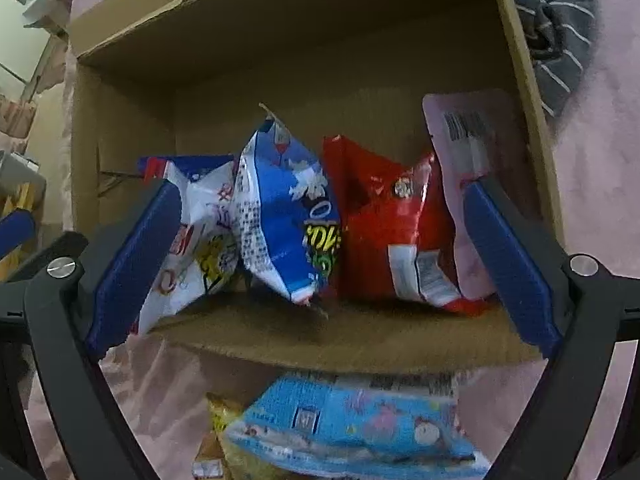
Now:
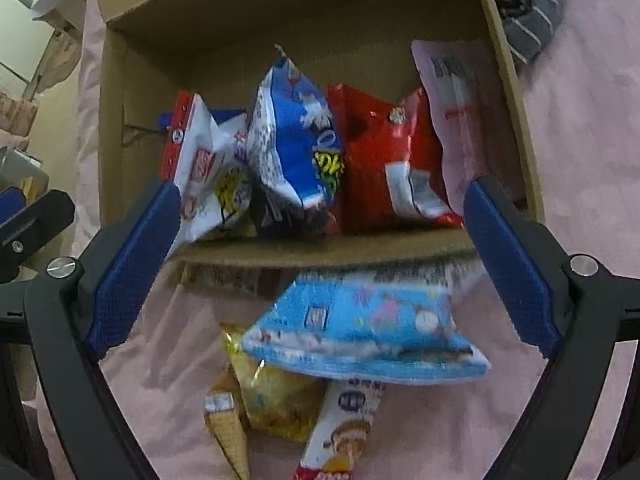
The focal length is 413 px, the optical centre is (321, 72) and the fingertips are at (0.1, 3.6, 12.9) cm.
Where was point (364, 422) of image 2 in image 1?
out of view
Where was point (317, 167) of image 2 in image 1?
[310, 246]
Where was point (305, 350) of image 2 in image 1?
[294, 448]
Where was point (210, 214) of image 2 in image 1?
[191, 285]
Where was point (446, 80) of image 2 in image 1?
[462, 142]
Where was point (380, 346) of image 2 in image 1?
[375, 453]
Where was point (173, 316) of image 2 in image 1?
[159, 373]
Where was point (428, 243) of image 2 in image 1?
[433, 350]
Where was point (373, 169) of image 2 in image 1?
[374, 245]
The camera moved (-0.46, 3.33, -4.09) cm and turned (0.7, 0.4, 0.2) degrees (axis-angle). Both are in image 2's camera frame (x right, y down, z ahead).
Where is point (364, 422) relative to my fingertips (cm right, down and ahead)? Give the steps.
Match in image 1: out of view, so can't triangulate
Estimated depth: about 16.6 cm
Right of the camera: about 2.4 cm
Down from the camera: about 19.5 cm
Offset = (right, down, depth) - fingertips = (2.4, 19.5, 16.6) - (0.1, 3.6, 12.9) = (2.3, 15.9, 3.7) cm
Between the fingers? no
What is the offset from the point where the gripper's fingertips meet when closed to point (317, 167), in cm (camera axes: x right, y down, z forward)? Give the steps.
Match in image 1: (310, 246)
Lens distortion: too large to triangulate
Estimated depth: about 22.9 cm
Right of the camera = (x - centre x) * depth / focal length = (317 - 321) * 22.9 / 413 = -0.2 cm
Down from the camera = (y - centre y) * depth / focal length = (167 - 72) * 22.9 / 413 = 5.3 cm
Offset = (right, down, depth) - fingertips = (-0.2, 5.3, 22.9) - (0.1, 3.6, 12.9) = (-0.3, 1.7, 10.0) cm
Between the fingers? no
